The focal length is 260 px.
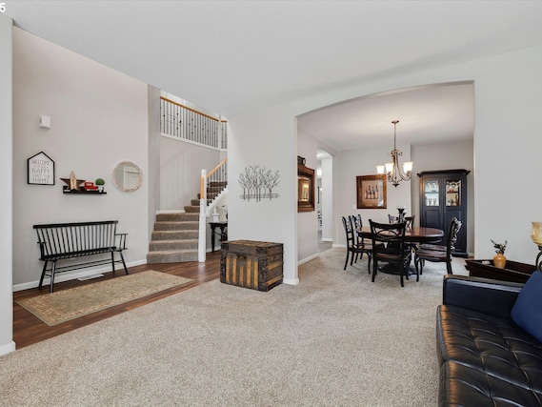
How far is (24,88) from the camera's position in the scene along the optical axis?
368cm

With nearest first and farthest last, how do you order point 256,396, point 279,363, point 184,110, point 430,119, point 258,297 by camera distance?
1. point 256,396
2. point 279,363
3. point 258,297
4. point 430,119
5. point 184,110

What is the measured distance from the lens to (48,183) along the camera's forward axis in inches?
153

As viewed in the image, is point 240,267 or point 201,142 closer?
point 240,267

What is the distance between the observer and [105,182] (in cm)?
462

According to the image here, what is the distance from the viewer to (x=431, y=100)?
395 centimetres

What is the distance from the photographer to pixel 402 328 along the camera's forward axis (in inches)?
99.7

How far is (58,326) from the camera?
2521 mm

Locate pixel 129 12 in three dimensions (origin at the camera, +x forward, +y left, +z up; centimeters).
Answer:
(204, 111, 148)

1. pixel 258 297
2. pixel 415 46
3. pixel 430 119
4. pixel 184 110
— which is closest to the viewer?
pixel 415 46

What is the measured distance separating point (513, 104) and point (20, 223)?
6.03 meters

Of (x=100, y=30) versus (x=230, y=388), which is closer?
(x=230, y=388)

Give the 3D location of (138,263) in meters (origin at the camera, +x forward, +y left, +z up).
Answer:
(5.07, 2.56, -1.16)

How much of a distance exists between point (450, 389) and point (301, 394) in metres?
0.87

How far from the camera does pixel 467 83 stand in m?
2.82

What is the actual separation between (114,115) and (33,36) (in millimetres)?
1420

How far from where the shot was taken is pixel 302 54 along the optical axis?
2.64 m

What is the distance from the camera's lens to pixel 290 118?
3.93 meters

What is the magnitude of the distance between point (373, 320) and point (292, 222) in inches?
66.6

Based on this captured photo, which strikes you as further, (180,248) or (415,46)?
(180,248)

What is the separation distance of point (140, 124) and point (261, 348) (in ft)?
15.6

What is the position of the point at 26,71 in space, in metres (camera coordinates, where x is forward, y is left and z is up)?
(3.70, 3.48, 1.88)

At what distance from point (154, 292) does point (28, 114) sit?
3.10 m
